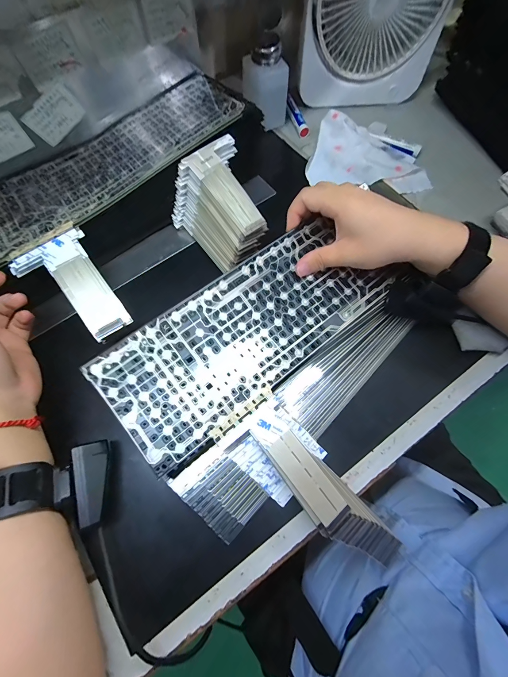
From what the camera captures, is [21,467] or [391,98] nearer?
[21,467]

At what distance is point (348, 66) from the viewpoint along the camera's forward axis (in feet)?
1.42

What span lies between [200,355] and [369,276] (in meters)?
0.21

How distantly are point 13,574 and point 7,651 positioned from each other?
0.04 metres

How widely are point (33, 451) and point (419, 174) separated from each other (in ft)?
1.90

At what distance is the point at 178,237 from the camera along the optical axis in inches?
15.14

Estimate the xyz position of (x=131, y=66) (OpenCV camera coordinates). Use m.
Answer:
(-0.145, -0.323, 0.340)

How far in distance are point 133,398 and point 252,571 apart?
7.34 inches

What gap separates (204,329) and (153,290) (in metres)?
0.11

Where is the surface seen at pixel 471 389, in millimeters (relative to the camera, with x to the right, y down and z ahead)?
(236, 55, 310)

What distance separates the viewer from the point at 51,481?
23.6 cm

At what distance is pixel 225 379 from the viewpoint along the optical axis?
27.2 cm

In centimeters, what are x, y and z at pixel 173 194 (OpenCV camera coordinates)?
(-10.0, -17.9, 35.5)

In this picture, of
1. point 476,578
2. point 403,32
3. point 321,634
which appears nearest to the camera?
point 476,578

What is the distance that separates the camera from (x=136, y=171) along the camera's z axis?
327 mm

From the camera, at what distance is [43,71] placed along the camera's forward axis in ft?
0.97

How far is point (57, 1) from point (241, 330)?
0.839ft

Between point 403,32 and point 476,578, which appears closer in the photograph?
point 476,578

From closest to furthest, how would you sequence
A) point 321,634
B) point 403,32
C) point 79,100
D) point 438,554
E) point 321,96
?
1. point 438,554
2. point 321,634
3. point 79,100
4. point 403,32
5. point 321,96

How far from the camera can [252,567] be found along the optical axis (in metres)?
0.26

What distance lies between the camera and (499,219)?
1.094 feet

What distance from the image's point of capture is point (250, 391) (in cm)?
27.0

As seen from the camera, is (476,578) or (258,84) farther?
(258,84)
